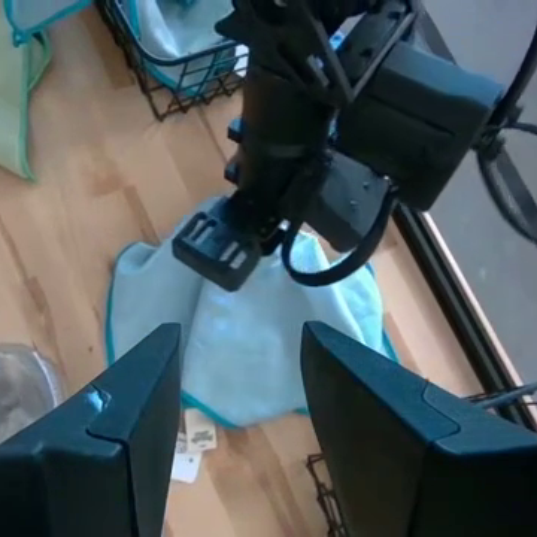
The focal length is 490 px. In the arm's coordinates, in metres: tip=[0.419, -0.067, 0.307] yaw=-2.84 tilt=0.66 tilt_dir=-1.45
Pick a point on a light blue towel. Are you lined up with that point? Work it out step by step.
Light blue towel: at (246, 336)
Going straight down, the gripper lands at: (171, 394)
Gap right in the image ≈ 0.061 m
Gap up in the image ≈ 0.047 m
Image right, in the arm's axes = (cos(yaw), sin(yaw)) = (cos(-2.84), sin(-2.84)) = (-0.955, -0.297)
Image up, in the arm's axes = (-sin(yaw), cos(yaw)) = (0.297, -0.955)
Move = gap right · image right + gap up · image up = 0.061 · (-0.955, -0.297) + 0.047 · (0.297, -0.955) = (-0.044, -0.063) m
Target = tip + move = (0.419, -0.067) + (-0.044, -0.063) = (0.375, -0.130) m
Distance to move = √((-0.044)² + (-0.063)²) = 0.077 m
Lined up (within 0.02 m)? 0.077 ≥ 0.02, so no
